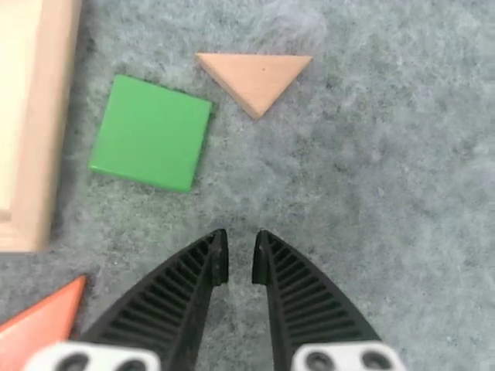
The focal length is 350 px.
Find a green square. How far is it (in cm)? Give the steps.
Pixel: (153, 125)
Endpoints: (103, 121), (200, 146)
Size in the image = sqrt((200 - 103)^2 + (146 - 121)^2) = 100 px
Real size: about 3.3 cm
Depth = focal length * real size / size in the image = 350 * 3.3 / 100 = 11.6 cm
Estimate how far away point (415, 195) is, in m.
0.16
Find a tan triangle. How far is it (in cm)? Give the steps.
Pixel: (255, 79)
Endpoints: (252, 117), (254, 55)
Size in the image = sqrt((254 - 252)^2 + (117 - 55)^2) = 62 px
Real size: about 2.3 cm
Depth = focal length * real size / size in the image = 350 * 2.3 / 62 = 13.0 cm
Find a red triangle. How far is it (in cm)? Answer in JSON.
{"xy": [43, 325], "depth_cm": 10.9}
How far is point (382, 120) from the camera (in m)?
0.15
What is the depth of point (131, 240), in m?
0.12
